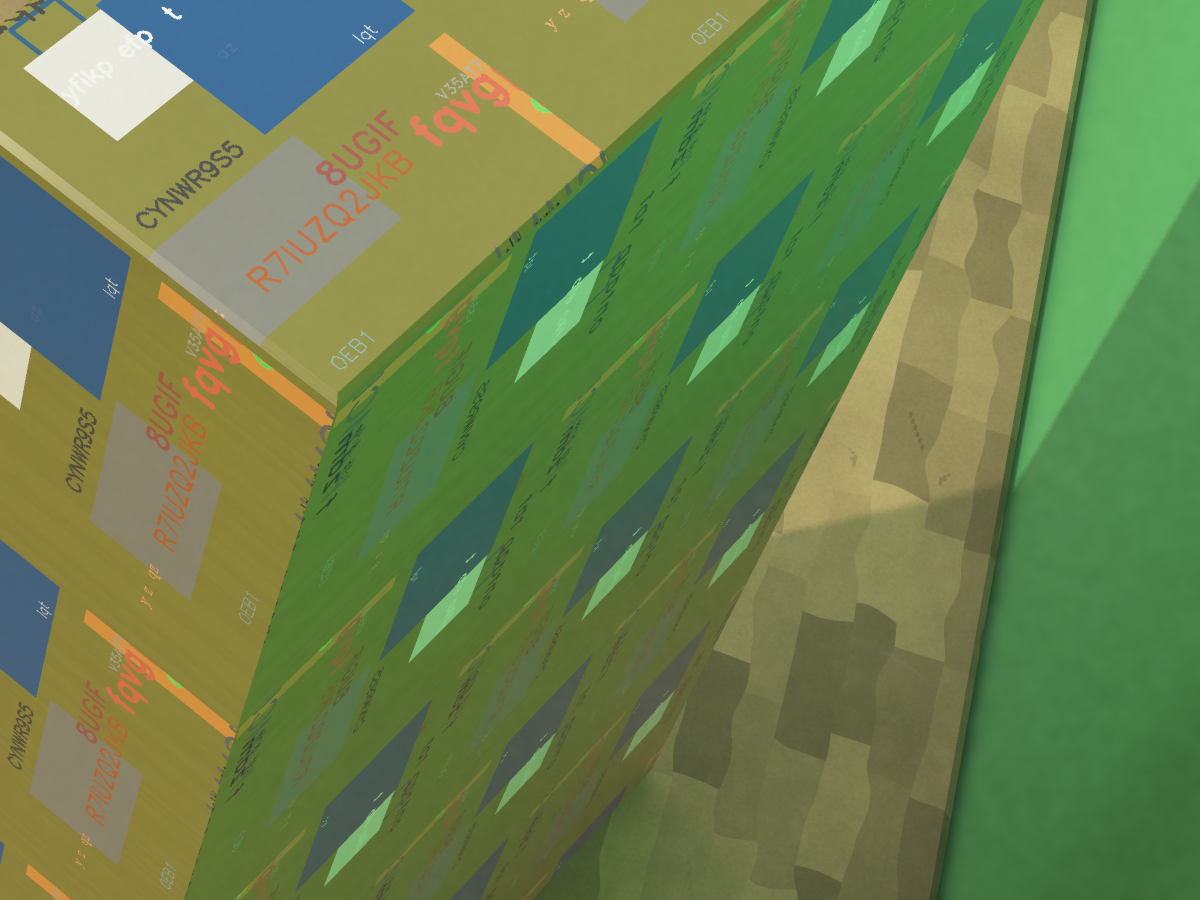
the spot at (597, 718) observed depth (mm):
604
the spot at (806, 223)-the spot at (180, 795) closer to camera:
spot at (180, 795)
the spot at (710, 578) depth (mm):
609
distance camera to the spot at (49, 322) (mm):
363
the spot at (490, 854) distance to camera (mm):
601
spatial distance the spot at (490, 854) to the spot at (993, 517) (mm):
200
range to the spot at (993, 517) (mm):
763
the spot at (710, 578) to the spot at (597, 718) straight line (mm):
31
